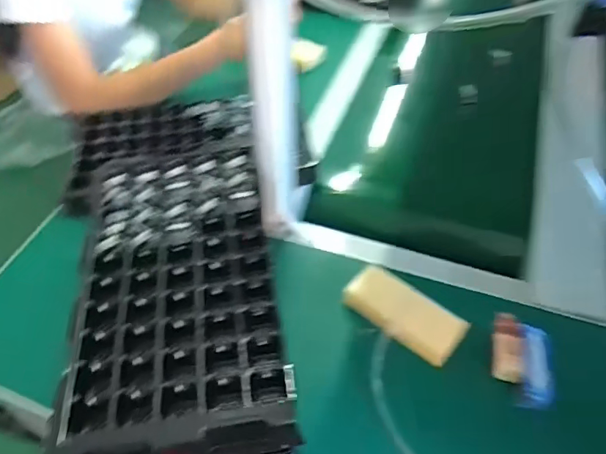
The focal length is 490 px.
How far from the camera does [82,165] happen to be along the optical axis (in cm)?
69.0

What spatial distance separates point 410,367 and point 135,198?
1.182 feet

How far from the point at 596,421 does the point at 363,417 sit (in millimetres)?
223

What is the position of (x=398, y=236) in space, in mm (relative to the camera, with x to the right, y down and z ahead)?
(175, 18, 920)

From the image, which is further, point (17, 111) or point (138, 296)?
point (17, 111)

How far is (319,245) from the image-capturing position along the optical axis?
2.172ft

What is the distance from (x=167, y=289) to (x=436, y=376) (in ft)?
0.937

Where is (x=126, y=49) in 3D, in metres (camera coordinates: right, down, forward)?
(-0.390, -0.392, 1.052)

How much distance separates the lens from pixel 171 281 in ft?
1.600

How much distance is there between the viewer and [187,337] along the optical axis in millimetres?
449

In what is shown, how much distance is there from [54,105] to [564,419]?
102.5 cm

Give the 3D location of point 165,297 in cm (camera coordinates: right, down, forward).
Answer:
(-13.6, 7.0, 47.4)

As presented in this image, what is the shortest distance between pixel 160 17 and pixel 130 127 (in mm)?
453

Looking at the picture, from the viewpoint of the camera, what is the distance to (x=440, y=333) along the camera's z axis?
1.704ft

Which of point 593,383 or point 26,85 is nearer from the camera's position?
point 593,383

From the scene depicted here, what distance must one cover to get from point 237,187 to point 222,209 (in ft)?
0.117

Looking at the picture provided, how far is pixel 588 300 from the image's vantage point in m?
0.584

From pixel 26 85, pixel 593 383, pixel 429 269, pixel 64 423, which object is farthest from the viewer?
pixel 26 85

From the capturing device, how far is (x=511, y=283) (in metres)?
0.629

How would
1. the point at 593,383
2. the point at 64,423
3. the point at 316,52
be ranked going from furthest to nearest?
the point at 316,52 → the point at 593,383 → the point at 64,423

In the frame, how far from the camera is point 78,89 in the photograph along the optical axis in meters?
0.796

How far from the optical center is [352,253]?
2.161ft
